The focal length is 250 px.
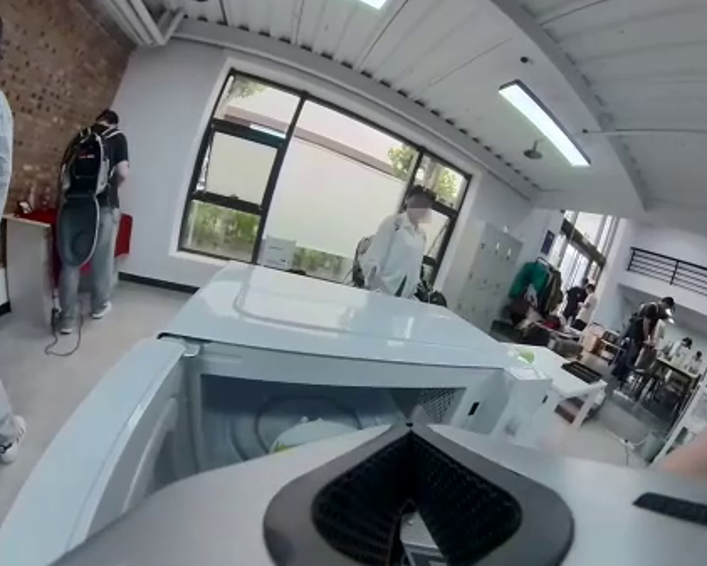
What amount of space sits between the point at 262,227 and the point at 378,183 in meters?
1.60

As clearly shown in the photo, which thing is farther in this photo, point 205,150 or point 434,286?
point 434,286

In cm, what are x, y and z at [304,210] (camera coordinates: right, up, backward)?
(-63.1, 91.7, -324.5)

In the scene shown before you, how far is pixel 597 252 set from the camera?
13.786ft

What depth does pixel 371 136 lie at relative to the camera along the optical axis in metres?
3.16

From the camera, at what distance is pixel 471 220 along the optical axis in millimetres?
3564

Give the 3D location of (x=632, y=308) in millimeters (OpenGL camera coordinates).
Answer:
(6845, -513, -3988)

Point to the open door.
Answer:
(89, 447)

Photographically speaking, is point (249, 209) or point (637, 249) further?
point (637, 249)

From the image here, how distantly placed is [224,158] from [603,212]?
4986 mm

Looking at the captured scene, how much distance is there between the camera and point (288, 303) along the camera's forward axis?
310 mm

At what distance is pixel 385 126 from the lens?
10.202ft

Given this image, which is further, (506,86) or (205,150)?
(205,150)

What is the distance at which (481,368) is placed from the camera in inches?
10.56

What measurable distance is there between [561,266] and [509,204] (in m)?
2.30

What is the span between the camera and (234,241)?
313.4cm

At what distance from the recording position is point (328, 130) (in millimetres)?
3027

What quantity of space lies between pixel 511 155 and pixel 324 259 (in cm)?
304.7
